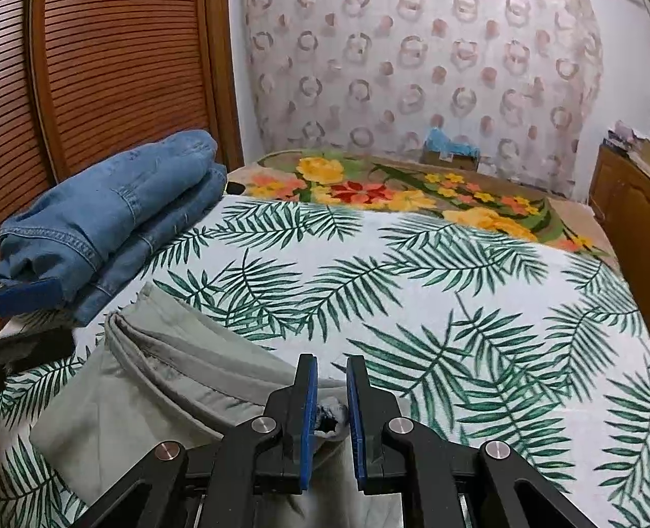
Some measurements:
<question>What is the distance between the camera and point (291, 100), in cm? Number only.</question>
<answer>193.1</answer>
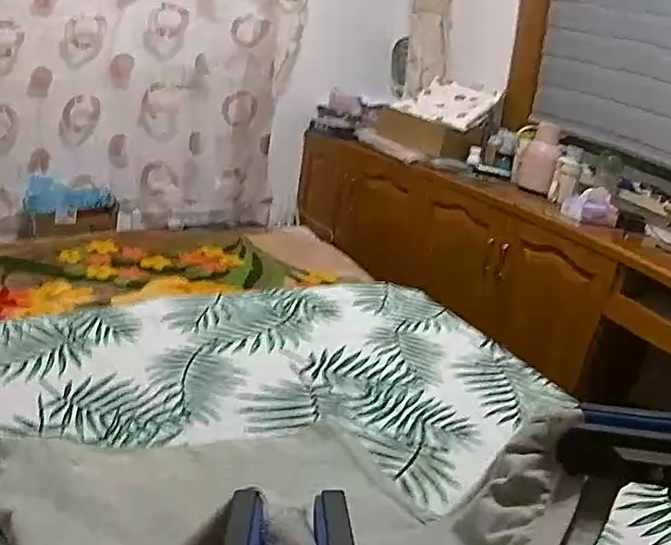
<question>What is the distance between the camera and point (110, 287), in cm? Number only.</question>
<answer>117.7</answer>
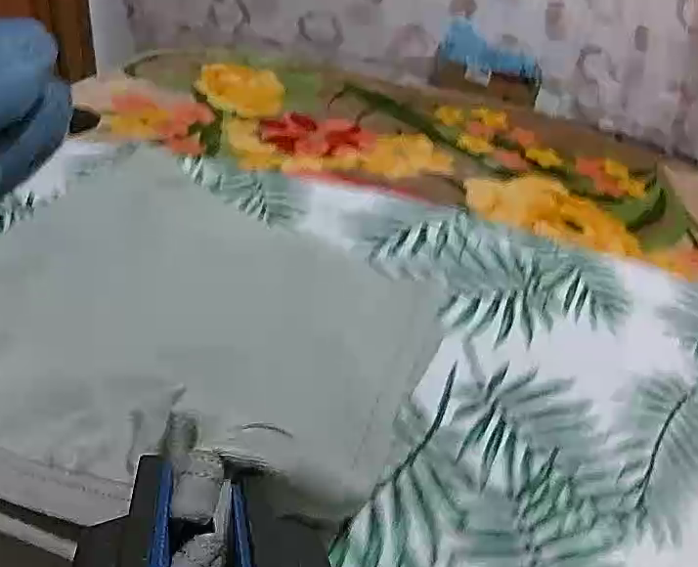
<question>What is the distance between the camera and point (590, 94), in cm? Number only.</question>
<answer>185.2</answer>
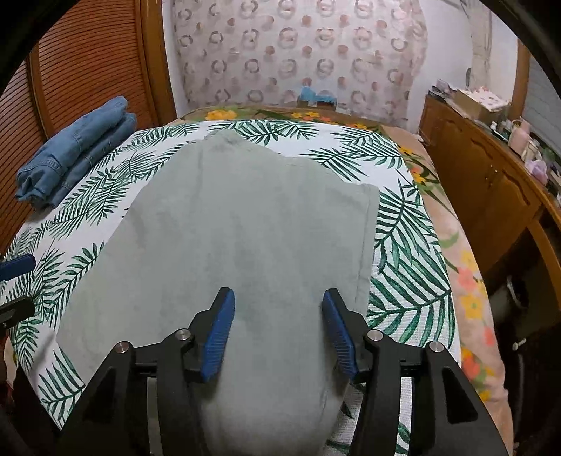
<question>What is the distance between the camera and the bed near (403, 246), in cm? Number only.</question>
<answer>18.4</answer>
